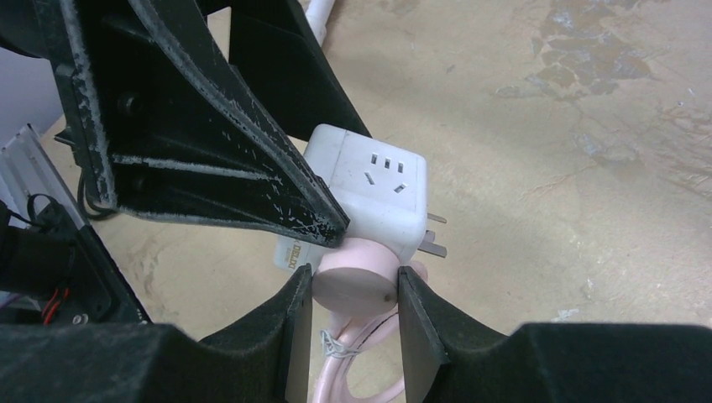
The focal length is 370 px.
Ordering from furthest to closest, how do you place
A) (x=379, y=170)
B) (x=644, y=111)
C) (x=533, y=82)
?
(x=533, y=82), (x=644, y=111), (x=379, y=170)

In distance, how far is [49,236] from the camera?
426mm

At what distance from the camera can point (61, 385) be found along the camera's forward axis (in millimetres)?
31

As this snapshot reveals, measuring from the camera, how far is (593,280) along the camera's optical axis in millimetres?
245

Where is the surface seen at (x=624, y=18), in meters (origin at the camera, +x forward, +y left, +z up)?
(0.310, -0.225, 0.163)

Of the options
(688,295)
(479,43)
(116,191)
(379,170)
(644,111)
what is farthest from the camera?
(479,43)

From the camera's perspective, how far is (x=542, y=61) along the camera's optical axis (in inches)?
12.57

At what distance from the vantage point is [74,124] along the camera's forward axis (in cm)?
9.9

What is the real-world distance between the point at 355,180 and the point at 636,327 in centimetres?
11.9

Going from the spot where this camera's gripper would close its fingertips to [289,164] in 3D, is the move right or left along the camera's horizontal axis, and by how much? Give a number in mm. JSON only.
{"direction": "left", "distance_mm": 21}

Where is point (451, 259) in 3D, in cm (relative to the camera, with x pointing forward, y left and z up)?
(28.1, -6.8, -4.0)

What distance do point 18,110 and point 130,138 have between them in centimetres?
63.0

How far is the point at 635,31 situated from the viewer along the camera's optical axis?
0.993 ft

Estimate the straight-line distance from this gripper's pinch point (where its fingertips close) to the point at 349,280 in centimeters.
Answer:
1.4

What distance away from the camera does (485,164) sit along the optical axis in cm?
30.1

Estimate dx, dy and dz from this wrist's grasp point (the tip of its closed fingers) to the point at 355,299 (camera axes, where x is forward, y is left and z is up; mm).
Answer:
(-7, 1, -10)

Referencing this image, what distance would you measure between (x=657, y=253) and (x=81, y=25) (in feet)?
1.02

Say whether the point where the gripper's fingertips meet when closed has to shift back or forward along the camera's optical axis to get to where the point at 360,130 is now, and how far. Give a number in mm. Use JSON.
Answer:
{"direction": "forward", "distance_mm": 34}

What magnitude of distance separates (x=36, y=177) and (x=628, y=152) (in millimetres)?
686

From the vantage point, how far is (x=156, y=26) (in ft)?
0.28

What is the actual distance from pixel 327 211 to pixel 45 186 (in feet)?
1.78

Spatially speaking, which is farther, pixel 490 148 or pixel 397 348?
pixel 490 148

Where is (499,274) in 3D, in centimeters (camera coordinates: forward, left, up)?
(26.5, -9.9, -5.0)

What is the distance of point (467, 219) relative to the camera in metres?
0.29

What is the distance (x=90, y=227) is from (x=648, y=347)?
52.4 centimetres

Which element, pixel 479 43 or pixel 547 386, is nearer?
pixel 547 386

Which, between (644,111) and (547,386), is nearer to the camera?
(547,386)
